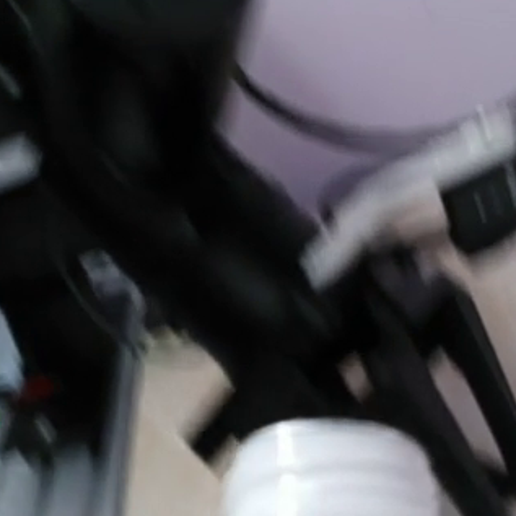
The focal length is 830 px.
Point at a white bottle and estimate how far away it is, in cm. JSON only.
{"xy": [329, 498], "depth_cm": 8.7}
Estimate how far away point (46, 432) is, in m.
0.468
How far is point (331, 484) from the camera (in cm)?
8.8
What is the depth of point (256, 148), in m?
0.732
